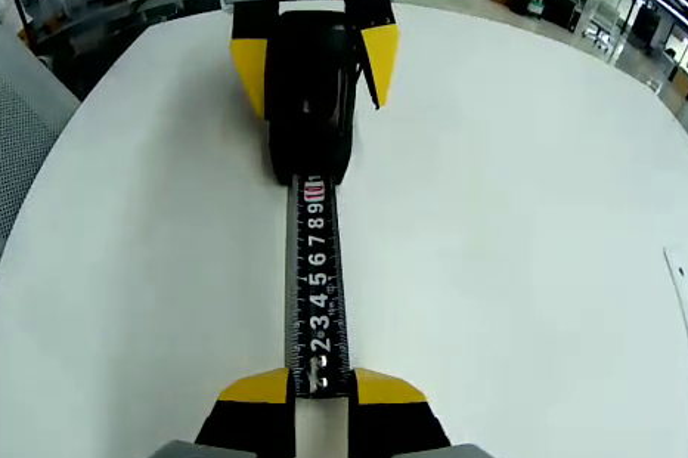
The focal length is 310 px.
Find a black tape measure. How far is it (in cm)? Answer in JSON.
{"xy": [318, 347], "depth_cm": 12.0}
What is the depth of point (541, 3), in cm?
269.9
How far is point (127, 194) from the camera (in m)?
0.180
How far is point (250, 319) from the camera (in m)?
0.140
